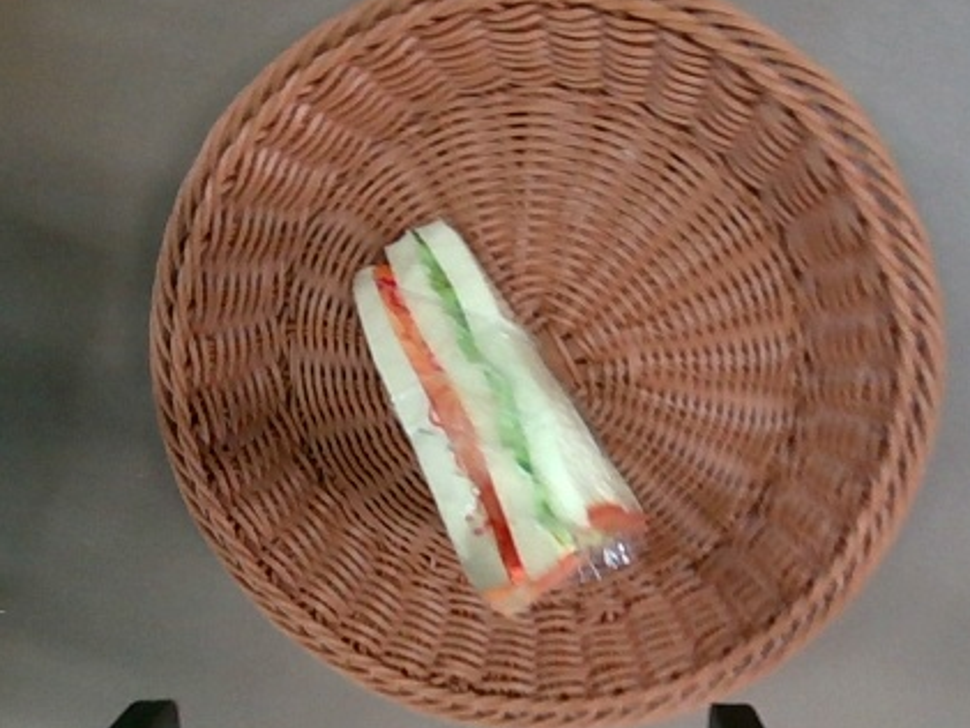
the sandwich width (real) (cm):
5
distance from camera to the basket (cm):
34
